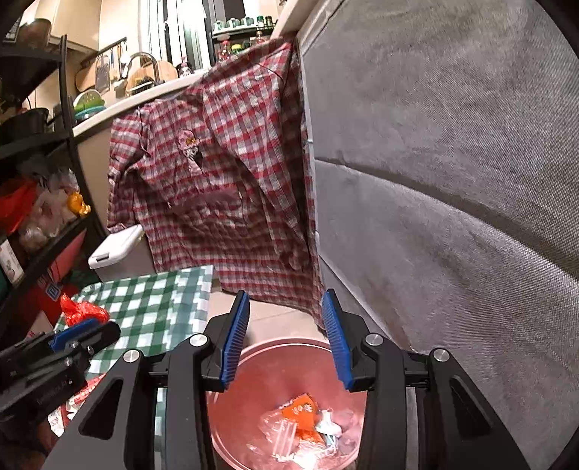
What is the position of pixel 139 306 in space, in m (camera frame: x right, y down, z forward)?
(-0.327, 0.155, 0.413)

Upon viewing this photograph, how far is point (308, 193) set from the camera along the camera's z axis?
0.492 metres

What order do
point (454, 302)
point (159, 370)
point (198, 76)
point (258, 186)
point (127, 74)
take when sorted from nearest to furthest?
point (159, 370) → point (454, 302) → point (258, 186) → point (198, 76) → point (127, 74)

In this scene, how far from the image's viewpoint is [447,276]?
0.444ft

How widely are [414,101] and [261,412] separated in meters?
0.552

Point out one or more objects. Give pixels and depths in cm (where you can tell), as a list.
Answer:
- crumpled red bag (82, 310)
- orange wrapper (300, 412): 37.5 cm
- pink bin (269, 355): 36.0 cm
- green checked table (153, 302): 42.3 cm

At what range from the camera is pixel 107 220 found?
730 mm

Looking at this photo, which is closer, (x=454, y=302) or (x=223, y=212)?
(x=454, y=302)

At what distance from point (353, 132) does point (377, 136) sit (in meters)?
0.053

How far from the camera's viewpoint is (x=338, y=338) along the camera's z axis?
0.084 m

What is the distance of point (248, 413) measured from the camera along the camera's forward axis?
1.137 ft

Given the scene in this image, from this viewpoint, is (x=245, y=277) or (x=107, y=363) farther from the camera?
(x=245, y=277)

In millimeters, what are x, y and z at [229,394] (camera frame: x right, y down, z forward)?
(-99, 264, 307)

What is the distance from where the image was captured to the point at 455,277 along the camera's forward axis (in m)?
0.126

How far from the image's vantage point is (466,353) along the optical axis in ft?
0.367

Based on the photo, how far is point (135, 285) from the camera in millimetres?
478

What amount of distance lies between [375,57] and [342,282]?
0.322 metres
